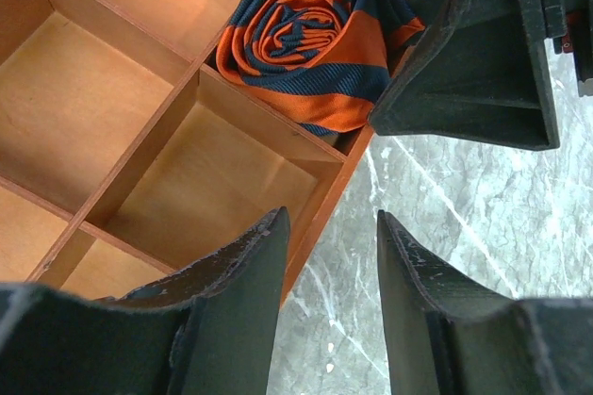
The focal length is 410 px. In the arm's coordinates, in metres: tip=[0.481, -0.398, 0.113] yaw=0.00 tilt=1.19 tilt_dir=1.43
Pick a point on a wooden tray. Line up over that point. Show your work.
Wooden tray: at (123, 159)
Where the gripper would land: (305, 232)
Gap right in the image ≈ -0.079 m
Gap up in the image ≈ 0.026 m
Image right, in the arm's axes = (cos(yaw), sin(yaw)) = (cos(0.00), sin(0.00)) = (1.000, 0.000)
Image up, in the arm's axes = (-sin(yaw), cos(yaw)) = (0.000, 1.000)
Move = gap right * image right + gap up * image up = -0.079 * (1.000, 0.000) + 0.026 * (0.000, 1.000) = (-0.079, 0.026) m
Goal = tip + move = (0.481, -0.398) + (-0.079, 0.026) = (0.402, -0.372) m
Length of the move = sqrt((-0.079)^2 + 0.026^2) = 0.083 m
Lined up already (within 0.02 m)? 0.083 >= 0.02, so no
